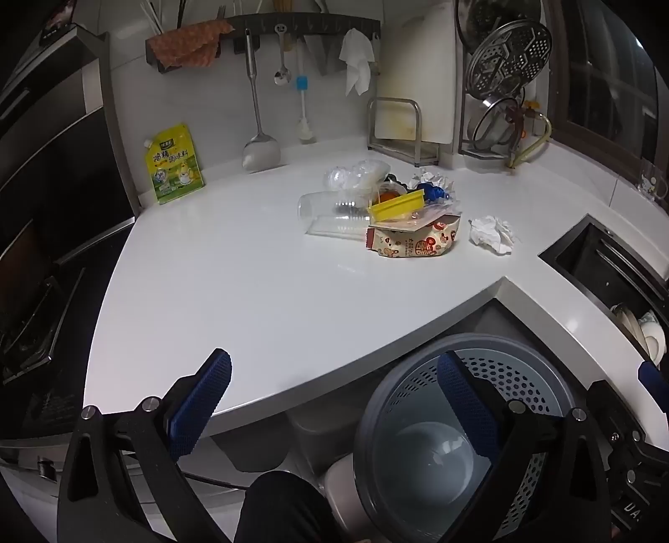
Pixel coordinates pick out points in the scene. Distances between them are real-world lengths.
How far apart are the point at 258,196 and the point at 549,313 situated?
0.501m

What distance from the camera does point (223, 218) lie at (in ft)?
1.316

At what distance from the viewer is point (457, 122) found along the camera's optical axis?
49.2cm

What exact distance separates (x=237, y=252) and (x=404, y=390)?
275 millimetres

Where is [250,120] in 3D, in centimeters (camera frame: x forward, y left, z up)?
(53.0, 21.2, 40.0)

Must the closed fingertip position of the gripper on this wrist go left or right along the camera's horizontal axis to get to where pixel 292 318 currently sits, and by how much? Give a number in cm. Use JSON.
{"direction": "left", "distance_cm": 3.9}

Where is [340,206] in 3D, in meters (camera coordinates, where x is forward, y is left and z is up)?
(0.302, -0.006, 0.089)

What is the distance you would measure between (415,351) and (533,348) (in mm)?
173

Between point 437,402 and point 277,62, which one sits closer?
point 437,402

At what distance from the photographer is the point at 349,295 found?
0.249 meters

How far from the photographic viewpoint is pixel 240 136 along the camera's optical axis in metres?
0.547

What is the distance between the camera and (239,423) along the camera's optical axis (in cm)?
17.9

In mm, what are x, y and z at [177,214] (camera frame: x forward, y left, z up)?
(446, 324, 135)

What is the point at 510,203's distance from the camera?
0.419 metres

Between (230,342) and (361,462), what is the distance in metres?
0.162

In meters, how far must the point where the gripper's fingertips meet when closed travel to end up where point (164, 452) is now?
0.097

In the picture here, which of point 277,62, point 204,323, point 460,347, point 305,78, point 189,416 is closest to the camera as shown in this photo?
point 189,416

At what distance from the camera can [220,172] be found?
1.879ft

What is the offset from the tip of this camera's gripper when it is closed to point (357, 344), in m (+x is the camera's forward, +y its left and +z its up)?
(0.075, -0.019, -0.018)

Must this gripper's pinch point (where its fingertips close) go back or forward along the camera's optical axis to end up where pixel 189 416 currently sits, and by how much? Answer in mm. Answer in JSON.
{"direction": "back", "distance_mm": 63}

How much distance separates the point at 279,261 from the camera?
0.296 m

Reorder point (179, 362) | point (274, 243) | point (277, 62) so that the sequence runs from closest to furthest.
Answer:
1. point (179, 362)
2. point (274, 243)
3. point (277, 62)

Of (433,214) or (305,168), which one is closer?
(433,214)

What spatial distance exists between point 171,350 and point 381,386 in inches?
8.33

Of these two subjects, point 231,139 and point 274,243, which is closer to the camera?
point 274,243

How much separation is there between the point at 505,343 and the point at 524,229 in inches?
8.27

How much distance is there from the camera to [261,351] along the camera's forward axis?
20.3 cm
